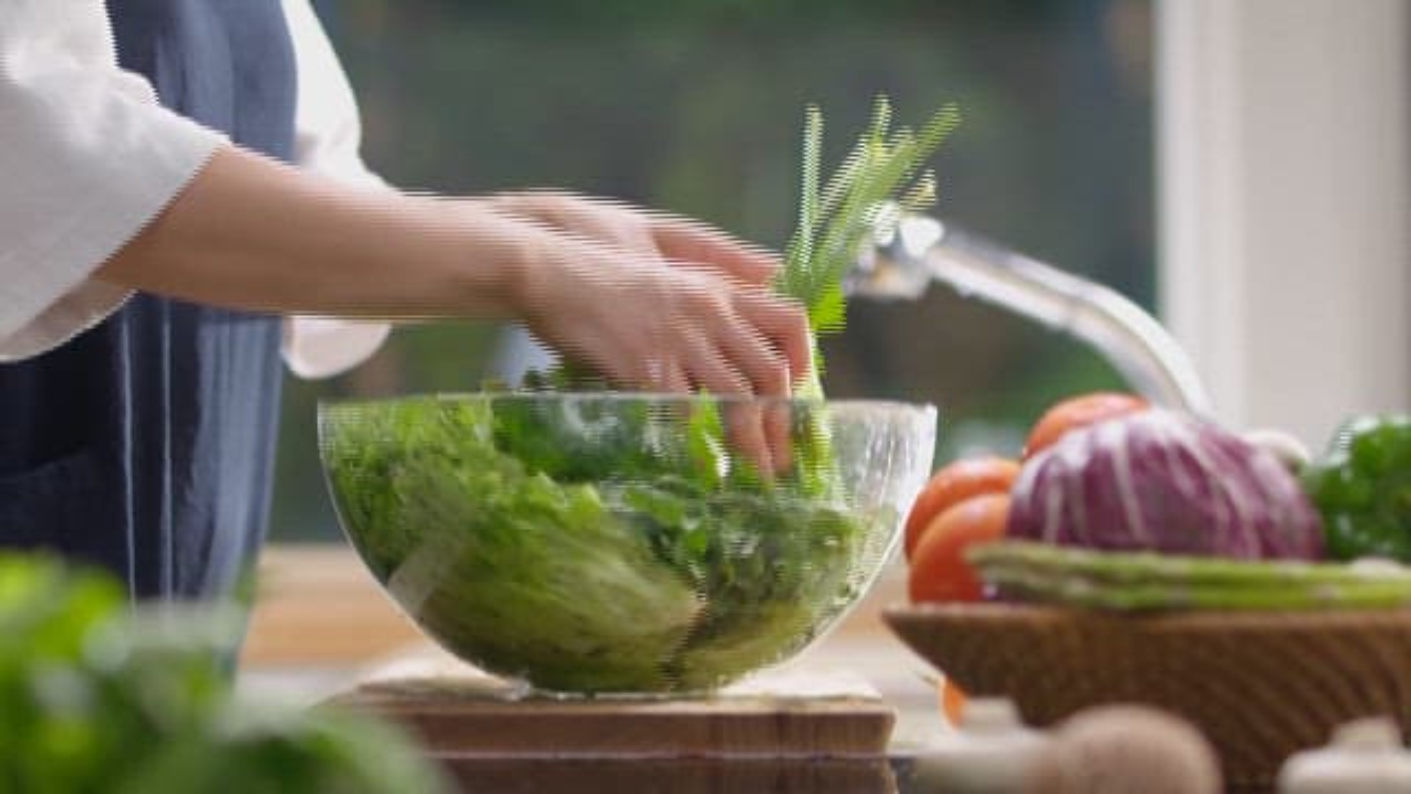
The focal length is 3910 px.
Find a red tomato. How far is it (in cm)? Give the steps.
Position in the image: (1079, 417)
Endpoints: (1024, 446), (1136, 395)
Span in the image = sqrt((1136 - 1024)^2 + (446 - 395)^2) = 123 px
Physical span: about 6.3 cm
Distance from the camera = focal length * physical span / span in the image = 3910 * 6.3 / 123 = 200.3 cm
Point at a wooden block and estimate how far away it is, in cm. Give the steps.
Position in the image: (627, 722)
Endpoints: (336, 700), (887, 735)
Span in the image = sqrt((887 - 336)^2 + (735 - 700)^2) = 552 px
Physical span: about 26.3 cm
Distance from the camera = focal length * physical span / span in the image = 3910 * 26.3 / 552 = 186.3 cm
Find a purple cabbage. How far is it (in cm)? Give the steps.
Position in the image: (1165, 492)
Endpoints: (1019, 479), (1312, 508)
Span in the image = sqrt((1312 - 1019)^2 + (508 - 479)^2) = 294 px
Physical span: about 12.6 cm
Distance from the camera = focal length * physical span / span in the image = 3910 * 12.6 / 294 = 167.6 cm
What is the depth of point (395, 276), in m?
2.032
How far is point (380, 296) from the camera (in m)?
2.041
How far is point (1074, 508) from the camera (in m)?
1.668
